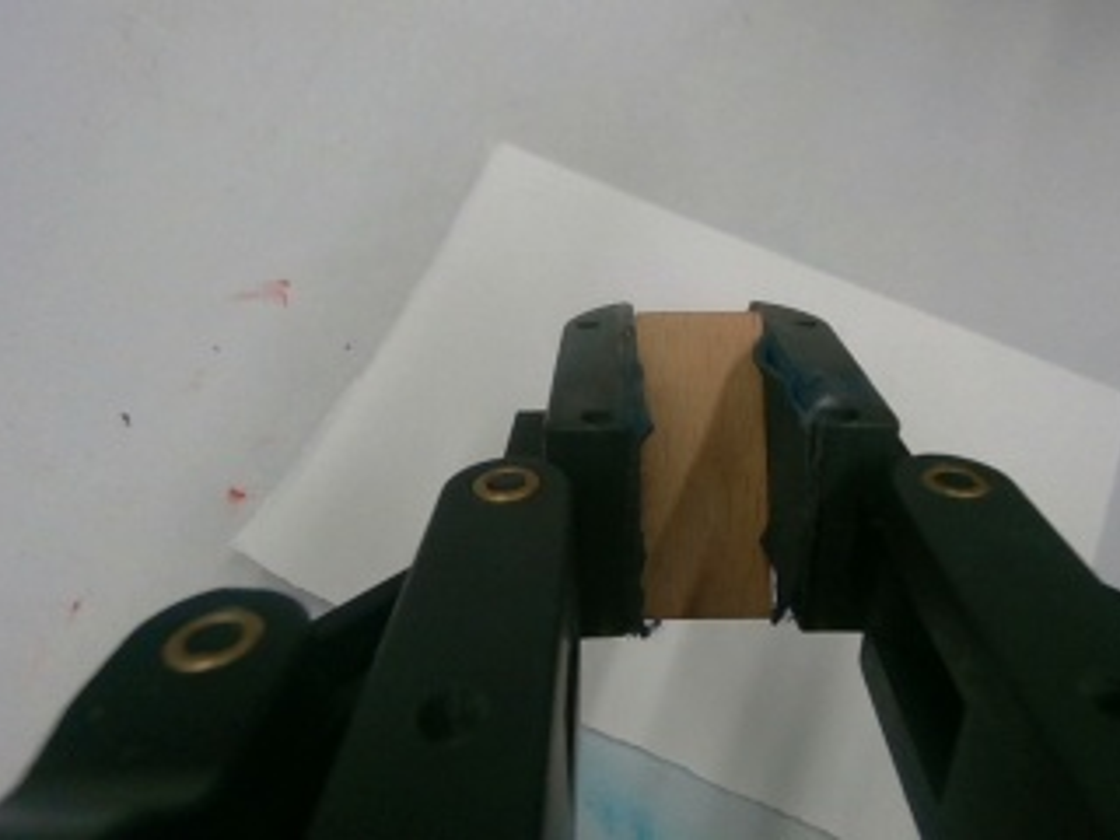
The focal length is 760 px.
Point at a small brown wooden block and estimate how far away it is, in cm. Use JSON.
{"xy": [705, 484], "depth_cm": 9.7}
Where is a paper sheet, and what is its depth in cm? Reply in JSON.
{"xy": [736, 698], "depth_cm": 13.9}
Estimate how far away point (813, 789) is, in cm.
13.6
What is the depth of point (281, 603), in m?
0.065
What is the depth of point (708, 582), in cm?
9.6
